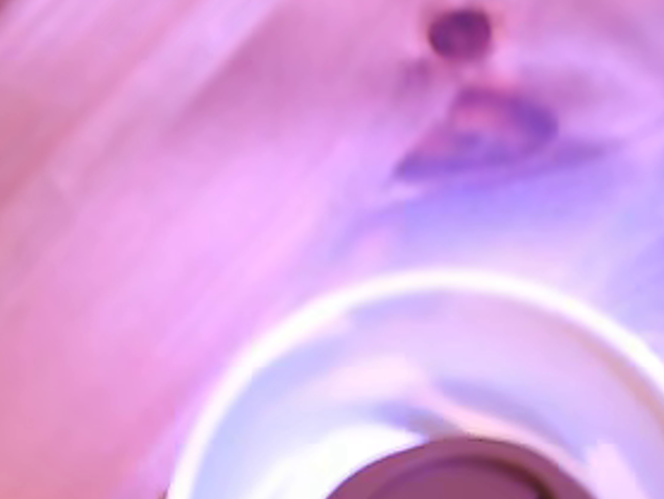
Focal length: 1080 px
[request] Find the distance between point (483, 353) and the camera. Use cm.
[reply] 17.1 cm
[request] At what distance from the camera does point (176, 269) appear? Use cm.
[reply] 24.2 cm
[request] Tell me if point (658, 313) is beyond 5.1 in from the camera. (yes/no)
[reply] Yes
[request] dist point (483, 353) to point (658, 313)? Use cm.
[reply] 8.5 cm
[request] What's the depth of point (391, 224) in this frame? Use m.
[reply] 0.246 m
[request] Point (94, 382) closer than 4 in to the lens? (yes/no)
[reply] No
